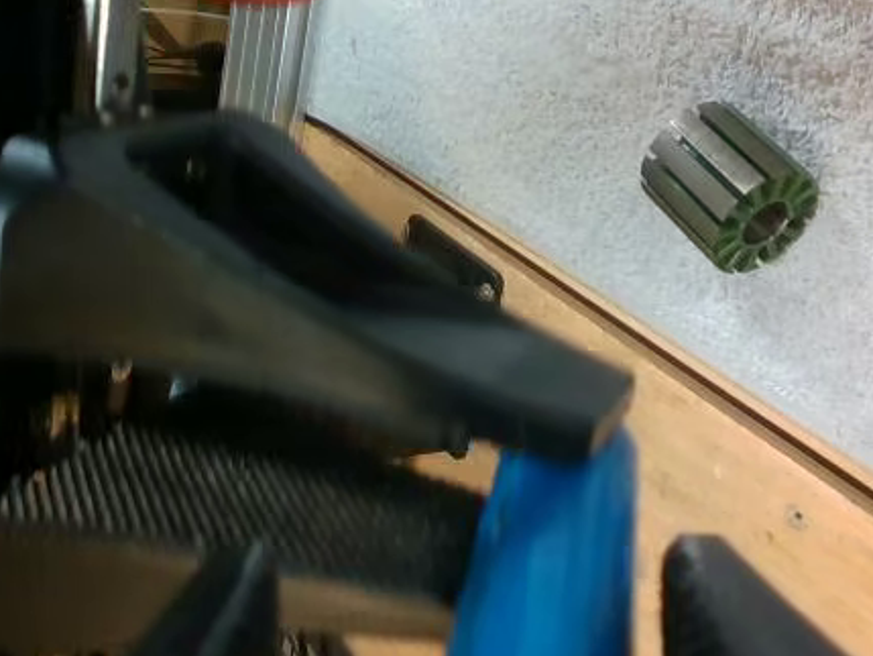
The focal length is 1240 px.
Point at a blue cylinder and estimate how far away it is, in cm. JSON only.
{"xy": [540, 650], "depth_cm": 11.1}
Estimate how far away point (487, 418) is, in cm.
14.1
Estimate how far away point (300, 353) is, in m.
0.144
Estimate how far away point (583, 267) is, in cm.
49.0
